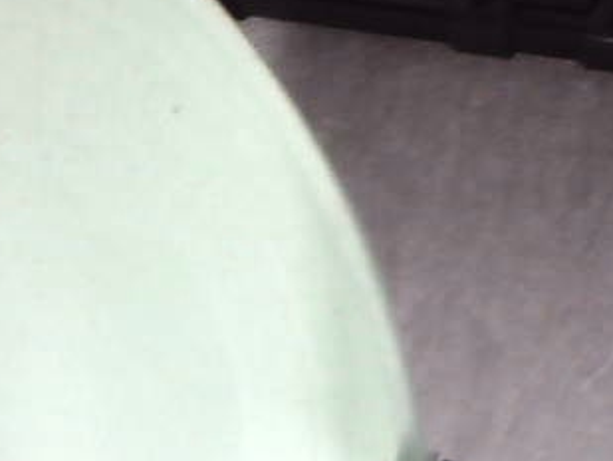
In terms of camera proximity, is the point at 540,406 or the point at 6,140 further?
the point at 540,406

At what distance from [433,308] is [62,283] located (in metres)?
0.202

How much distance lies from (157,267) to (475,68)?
0.223 metres

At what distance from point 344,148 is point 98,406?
8.41 inches

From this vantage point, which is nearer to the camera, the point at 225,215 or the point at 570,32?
the point at 225,215

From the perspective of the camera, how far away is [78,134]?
0.536ft

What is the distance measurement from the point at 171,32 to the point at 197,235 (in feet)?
0.107

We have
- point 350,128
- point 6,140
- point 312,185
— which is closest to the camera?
point 312,185

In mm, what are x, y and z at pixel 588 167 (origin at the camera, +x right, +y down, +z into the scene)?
(107, -24, 333)

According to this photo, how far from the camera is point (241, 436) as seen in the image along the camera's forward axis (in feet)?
0.526

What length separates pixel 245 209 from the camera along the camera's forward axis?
148 millimetres

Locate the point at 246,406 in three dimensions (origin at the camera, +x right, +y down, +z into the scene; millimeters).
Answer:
(-11, 31, 158)

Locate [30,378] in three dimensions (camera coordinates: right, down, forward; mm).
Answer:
(-53, 29, 180)

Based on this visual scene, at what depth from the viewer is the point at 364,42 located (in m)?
0.370

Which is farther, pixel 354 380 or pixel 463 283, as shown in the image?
pixel 463 283

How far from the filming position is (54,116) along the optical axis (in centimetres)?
16.5

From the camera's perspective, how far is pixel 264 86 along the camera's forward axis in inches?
5.30

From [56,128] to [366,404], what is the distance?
73 millimetres

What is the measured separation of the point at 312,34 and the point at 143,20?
0.781 feet

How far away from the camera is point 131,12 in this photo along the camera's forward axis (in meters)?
0.148

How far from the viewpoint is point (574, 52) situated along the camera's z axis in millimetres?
331

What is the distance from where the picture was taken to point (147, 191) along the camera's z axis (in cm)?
15.9

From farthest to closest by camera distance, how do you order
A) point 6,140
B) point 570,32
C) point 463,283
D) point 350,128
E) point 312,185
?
point 350,128 > point 463,283 > point 570,32 > point 6,140 > point 312,185
